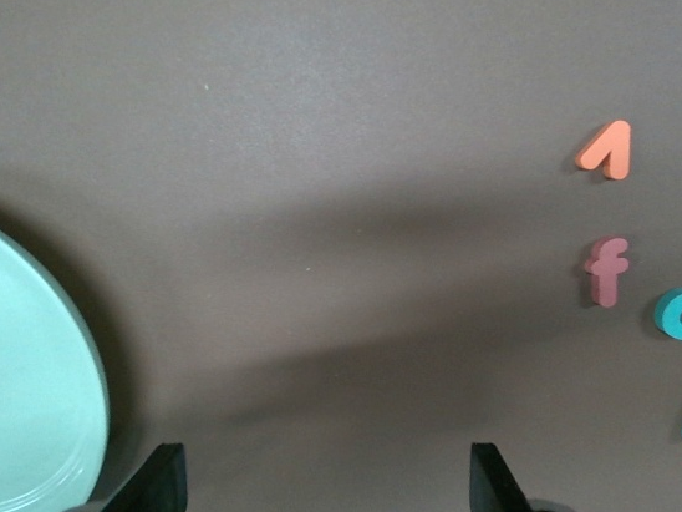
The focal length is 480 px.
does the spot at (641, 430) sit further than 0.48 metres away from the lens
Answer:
No
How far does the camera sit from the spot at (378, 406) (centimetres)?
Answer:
24.3 centimetres
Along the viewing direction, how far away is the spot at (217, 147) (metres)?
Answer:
0.219 metres
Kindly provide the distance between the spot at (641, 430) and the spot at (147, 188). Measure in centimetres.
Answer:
27.5 centimetres
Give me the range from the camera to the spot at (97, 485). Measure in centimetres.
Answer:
25.6 centimetres
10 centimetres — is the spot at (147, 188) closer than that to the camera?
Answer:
No
